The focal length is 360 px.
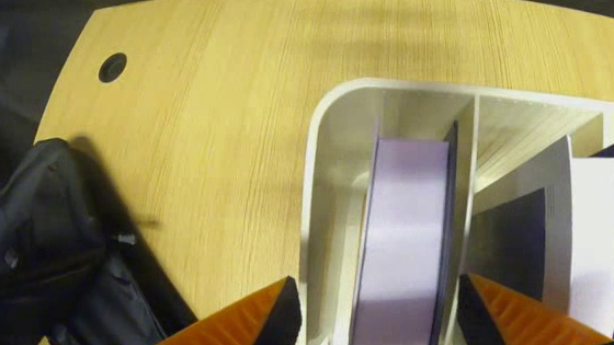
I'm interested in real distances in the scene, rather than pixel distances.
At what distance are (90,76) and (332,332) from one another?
1.742 feet

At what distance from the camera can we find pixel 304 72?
1.278 ft

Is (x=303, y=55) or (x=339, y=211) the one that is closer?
(x=339, y=211)

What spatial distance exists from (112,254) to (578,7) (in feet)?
2.221

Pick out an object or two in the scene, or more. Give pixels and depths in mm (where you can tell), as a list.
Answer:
- bookshelf (332, 177)
- wooden desk (212, 101): 407 mm
- book (398, 287)

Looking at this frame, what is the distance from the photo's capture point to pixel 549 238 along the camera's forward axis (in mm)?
115

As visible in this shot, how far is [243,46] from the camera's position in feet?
1.370

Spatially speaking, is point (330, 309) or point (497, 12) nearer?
point (330, 309)

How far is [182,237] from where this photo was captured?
37.7cm

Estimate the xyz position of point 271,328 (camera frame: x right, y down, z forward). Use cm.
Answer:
(-1.5, 6.3, 11.4)

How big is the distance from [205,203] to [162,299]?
0.135 metres

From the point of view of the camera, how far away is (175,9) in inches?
18.21

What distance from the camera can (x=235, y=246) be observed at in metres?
0.360

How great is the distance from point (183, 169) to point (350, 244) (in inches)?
8.34

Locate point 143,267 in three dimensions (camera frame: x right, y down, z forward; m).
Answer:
(-0.190, 0.125, 0.359)

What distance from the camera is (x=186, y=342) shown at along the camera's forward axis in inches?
3.88

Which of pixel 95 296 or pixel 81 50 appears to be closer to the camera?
pixel 95 296

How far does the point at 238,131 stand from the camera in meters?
0.389
